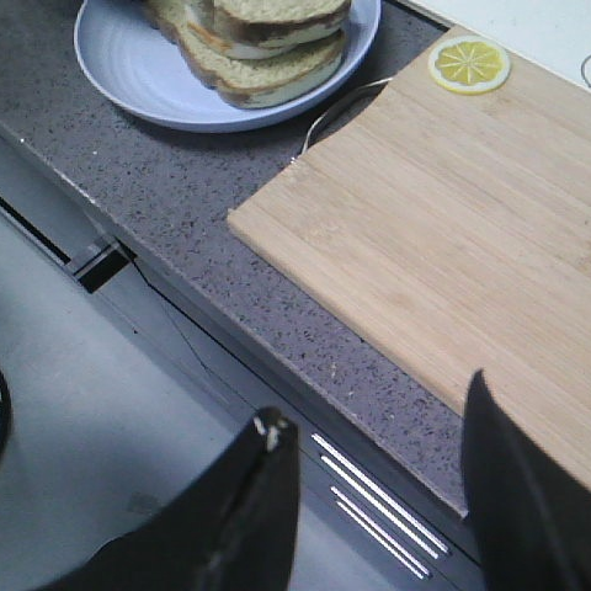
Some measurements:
Query: After spinning the image half a turn, is the plate at pixel (x=128, y=60) on the left-hand side?
Result: no
Query: To hide the lemon, which half of the photo should you cover, the right or left?
Result: right
